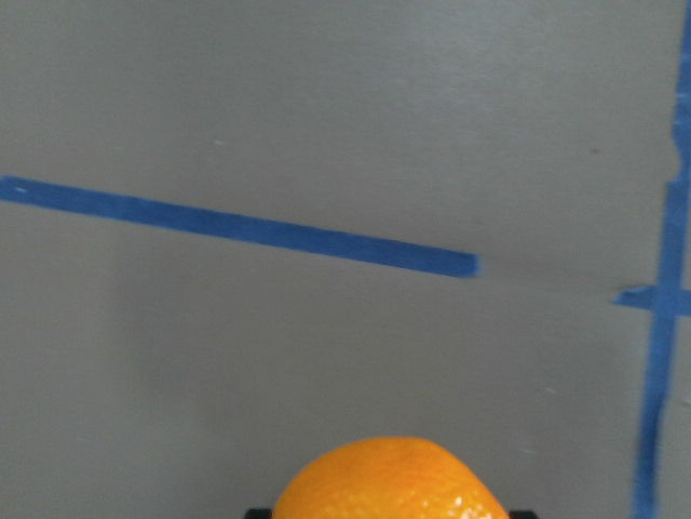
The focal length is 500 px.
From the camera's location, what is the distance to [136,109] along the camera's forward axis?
0.637ft

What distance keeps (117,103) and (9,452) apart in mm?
139

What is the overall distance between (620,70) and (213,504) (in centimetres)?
22.8

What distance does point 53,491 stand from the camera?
7.32 inches

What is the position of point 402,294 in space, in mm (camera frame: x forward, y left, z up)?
(190, -21, -14)

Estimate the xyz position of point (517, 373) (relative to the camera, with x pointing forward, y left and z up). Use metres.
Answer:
(0.188, -0.064, -0.044)

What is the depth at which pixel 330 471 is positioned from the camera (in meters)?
0.129

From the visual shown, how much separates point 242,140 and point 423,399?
12.1 cm

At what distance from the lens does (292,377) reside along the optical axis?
7.41 inches

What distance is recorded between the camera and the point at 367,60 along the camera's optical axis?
0.195 metres

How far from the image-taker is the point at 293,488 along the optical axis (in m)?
0.134

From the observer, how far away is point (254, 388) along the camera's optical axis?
18.8 cm

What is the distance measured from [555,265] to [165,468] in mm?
166

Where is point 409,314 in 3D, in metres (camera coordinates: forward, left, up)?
(0.190, -0.024, -0.021)

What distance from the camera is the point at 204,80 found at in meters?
0.194

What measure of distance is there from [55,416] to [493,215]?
183 millimetres

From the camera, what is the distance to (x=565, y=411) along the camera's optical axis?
0.187 m

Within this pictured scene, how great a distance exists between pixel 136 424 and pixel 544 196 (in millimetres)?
177
